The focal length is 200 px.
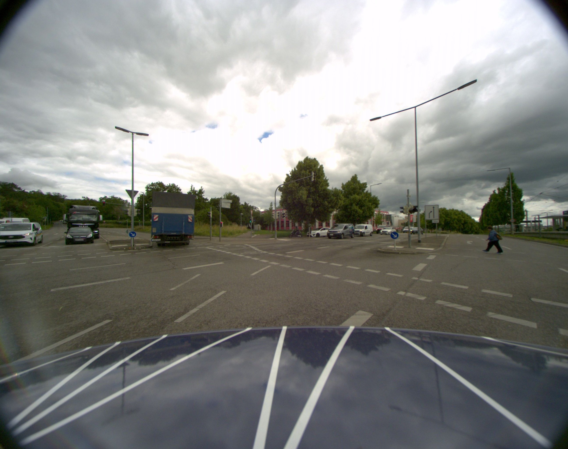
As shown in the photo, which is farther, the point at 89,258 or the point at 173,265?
the point at 89,258

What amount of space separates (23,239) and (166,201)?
1255 cm

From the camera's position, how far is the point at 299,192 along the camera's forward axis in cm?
2928

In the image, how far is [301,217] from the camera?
32.9 m

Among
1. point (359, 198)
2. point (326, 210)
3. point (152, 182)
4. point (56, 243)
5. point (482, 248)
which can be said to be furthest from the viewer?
point (152, 182)

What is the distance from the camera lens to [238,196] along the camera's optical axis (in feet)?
181

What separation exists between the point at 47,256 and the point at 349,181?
43.1 metres

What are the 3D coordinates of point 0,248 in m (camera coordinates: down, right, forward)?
(1.67, -21.50, 15.06)

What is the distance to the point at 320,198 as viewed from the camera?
101 ft

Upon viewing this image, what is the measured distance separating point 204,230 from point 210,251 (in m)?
20.5

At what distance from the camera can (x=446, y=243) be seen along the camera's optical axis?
59.1 ft

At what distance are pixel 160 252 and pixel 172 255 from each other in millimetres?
2218

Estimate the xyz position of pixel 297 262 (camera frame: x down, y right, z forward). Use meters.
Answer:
(1.60, 0.55, 8.83)

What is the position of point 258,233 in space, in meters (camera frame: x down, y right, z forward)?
(1.18, -4.53, 34.39)

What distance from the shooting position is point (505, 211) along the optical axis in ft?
112

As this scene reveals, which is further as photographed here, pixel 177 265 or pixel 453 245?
pixel 453 245

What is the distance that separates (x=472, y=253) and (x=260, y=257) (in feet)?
40.3

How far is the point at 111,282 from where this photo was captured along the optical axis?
6048 mm

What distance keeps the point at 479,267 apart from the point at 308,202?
2264 cm

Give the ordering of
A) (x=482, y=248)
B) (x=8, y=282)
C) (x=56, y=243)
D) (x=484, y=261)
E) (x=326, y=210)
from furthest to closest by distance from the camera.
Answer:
(x=326, y=210)
(x=56, y=243)
(x=482, y=248)
(x=484, y=261)
(x=8, y=282)

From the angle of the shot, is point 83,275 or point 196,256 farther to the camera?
point 196,256

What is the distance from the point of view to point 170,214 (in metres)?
13.2

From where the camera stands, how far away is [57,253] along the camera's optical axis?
12.3 metres
